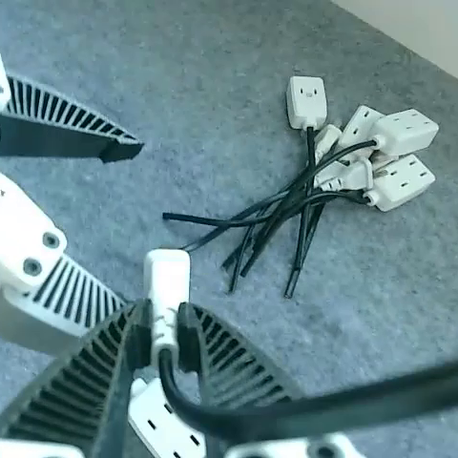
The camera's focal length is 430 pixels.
Estimate depth: the plug at (306,102).
[A] 345 millimetres [B] 1189 millimetres [C] 640 millimetres
A
Give your best guess for how wide the plug at (306,102) is.
[A] 56 millimetres [B] 171 millimetres [C] 32 millimetres [D] 98 millimetres
C
